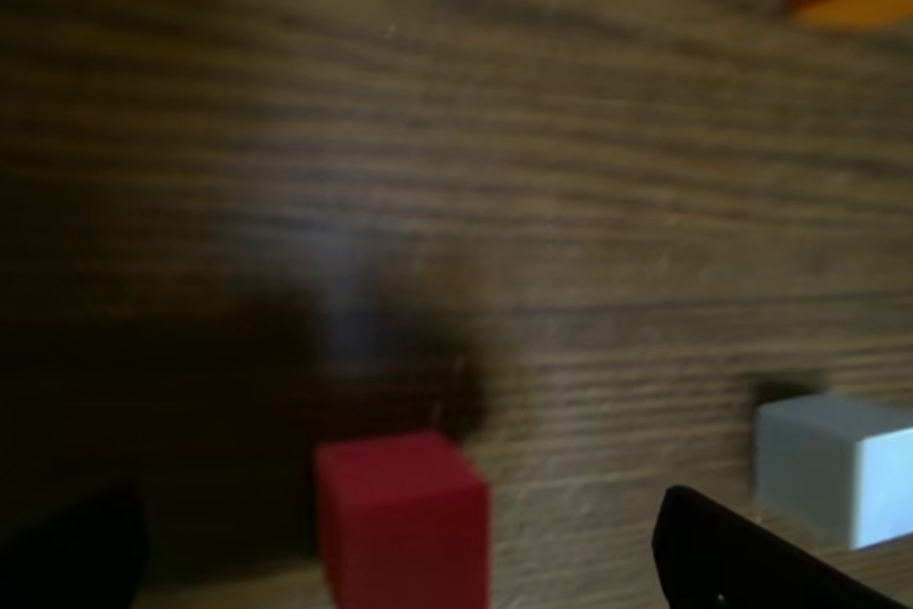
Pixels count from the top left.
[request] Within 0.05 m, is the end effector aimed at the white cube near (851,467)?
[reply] No.
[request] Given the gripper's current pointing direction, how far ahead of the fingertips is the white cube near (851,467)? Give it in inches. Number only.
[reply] 1.3
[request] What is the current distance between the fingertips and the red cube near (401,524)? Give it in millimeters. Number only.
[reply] 4
